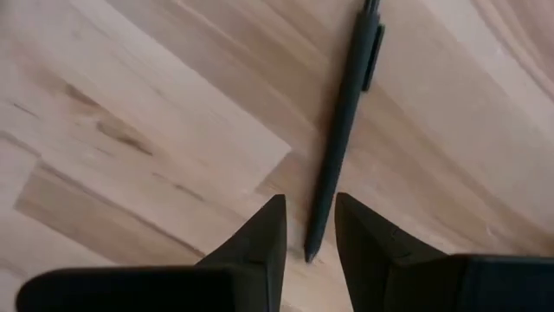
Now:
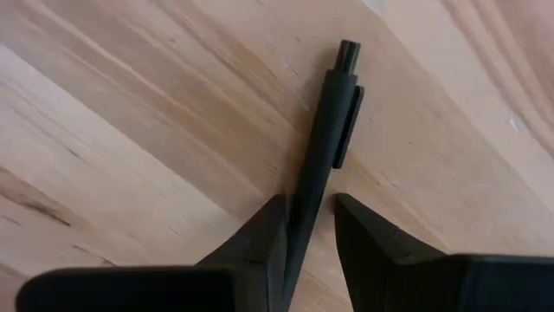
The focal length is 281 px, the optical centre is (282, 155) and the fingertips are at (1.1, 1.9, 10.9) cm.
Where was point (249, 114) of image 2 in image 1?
[297, 53]
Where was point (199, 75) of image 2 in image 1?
[255, 20]
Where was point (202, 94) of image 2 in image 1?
[260, 37]
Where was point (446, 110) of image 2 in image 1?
[445, 42]
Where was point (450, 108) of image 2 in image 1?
[448, 40]
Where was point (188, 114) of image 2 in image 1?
[248, 54]
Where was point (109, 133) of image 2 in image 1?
[186, 73]
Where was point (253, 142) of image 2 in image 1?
[300, 76]
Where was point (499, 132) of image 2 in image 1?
[486, 57]
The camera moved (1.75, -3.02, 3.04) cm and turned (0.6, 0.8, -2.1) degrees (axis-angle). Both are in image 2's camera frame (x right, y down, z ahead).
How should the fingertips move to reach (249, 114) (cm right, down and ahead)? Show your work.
Same point in image 1: (297, 53)
Lens distortion: small
Corrected for the turn = (297, 53) rotated by (-0.6, -0.8, 2.1) degrees = (297, 57)
Shift in y = 57 - 114 = -57 px
Pixels from centre = 57 - 155 = -98 px
Depth = (focal length · move down - pixels from centre · move ahead) / shift = (281 · (-3.02) - (-98) · 3.04) / (-57) = (-848.62 - (-297.92)) / (-57) = -550.7 / (-57) = 9.7 cm
Right of the camera = (x - centre x) · depth / focal length = (249 - 282) · 9.7 / 281 = -1.1 cm
Down from the camera = (y - centre y) · depth / focal length = (114 - 155) · 9.7 / 281 = -1.4 cm
Offset = (right, down, depth) - fingertips = (-1.1, -1.4, 9.7) - (1.1, 1.9, 10.9) = (-2.2, -3.3, -1.2) cm
Would the fingertips close on that exact spot? no
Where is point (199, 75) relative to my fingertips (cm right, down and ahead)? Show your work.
Same point in image 1: (255, 20)
Lens distortion: small
Corrected for the turn = (255, 20) rotated by (-0.6, -0.8, 2.1) degrees = (256, 22)
Shift in x = 256 - 199 = 57 px
Pixels from centre = 256 - 282 = -26 px
Depth = (focal length · move right - pixels from centre · move ahead) / shift = (281 · 1.75 - (-26) · 3.04) / 57 = (491.75 - (-79.04)) / 57 = 570.79 / 57 = 10.0 cm
Right of the camera = (x - centre x) · depth / focal length = (199 - 282) · 10.0 / 281 = -3.0 cm
Down from the camera = (y - centre y) · depth / focal length = (75 - 155) · 10.0 / 281 = -2.8 cm
Offset = (right, down, depth) - fingertips = (-3.0, -2.8, 10.0) - (1.1, 1.9, 10.9) = (-4.1, -4.7, -0.9) cm
Would the fingertips close on that exact spot? no
